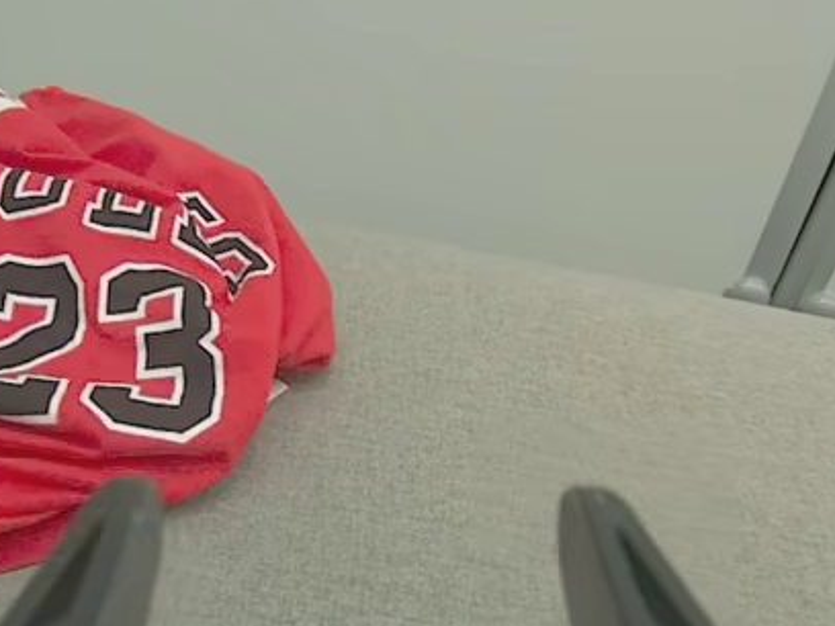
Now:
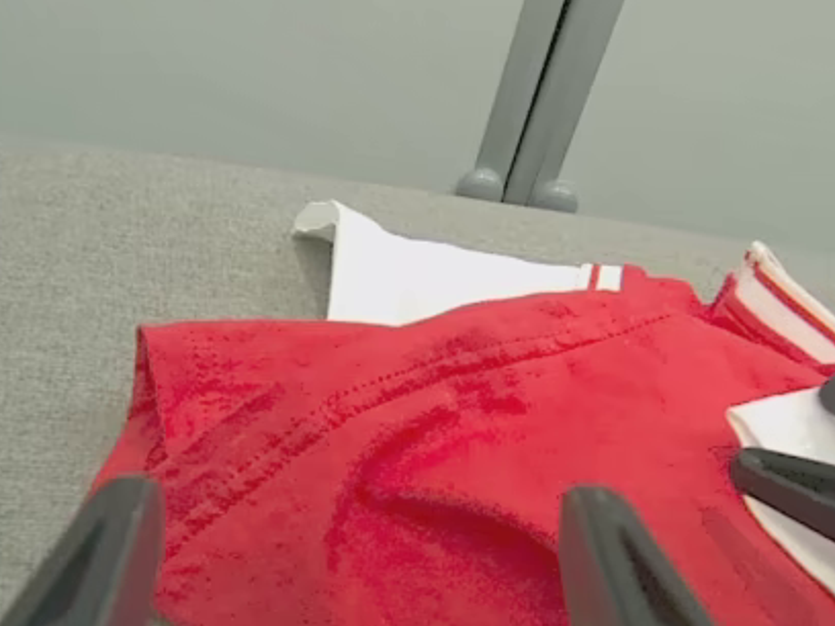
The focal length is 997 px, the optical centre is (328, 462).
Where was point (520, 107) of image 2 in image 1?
[793, 224]
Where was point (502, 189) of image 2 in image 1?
[769, 295]
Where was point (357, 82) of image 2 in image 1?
[639, 197]
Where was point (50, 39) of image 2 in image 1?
[371, 151]
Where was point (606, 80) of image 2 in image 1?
out of view
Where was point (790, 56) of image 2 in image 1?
out of view
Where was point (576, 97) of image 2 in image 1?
out of view
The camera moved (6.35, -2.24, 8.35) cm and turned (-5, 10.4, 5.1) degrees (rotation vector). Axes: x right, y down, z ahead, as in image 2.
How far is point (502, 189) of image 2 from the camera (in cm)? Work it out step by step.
In image 1: (769, 295)
Lens distortion: small
Corrected for the turn = (769, 295) rotated by (5, -10.4, -5.1) degrees = (554, 187)
Parallax in x = 554 − 502 = 52 px
Pixels from centre = 554 − 328 = 226 px
Depth = (focal length × move right − pixels from centre × move ahead) ÷ parallax = (997 × 6.35 − 226 × 8.35) ÷ 52 = (6330.95 − 1887.1) ÷ 52 = 4443.85 ÷ 52 = 85.5 cm
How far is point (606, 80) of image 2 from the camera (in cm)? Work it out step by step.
In image 1: out of view, so can't triangulate
Depth by eye ≈ 78.6 cm
